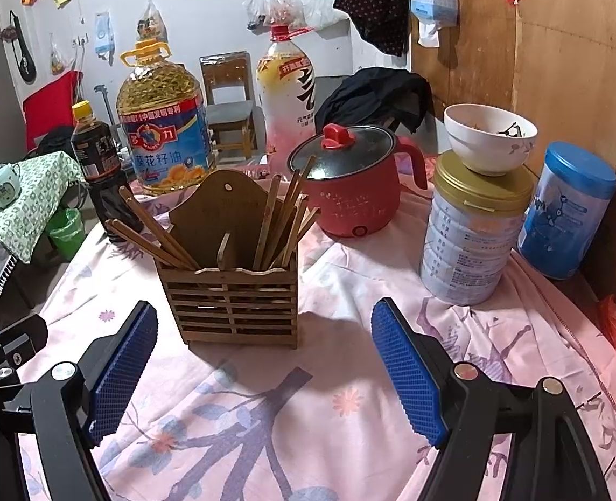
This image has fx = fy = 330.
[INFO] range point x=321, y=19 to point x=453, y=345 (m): 2.320
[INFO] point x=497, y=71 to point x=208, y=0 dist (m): 2.193
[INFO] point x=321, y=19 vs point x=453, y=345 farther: point x=321, y=19
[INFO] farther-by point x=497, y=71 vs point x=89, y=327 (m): 0.197
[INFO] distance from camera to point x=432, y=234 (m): 0.412
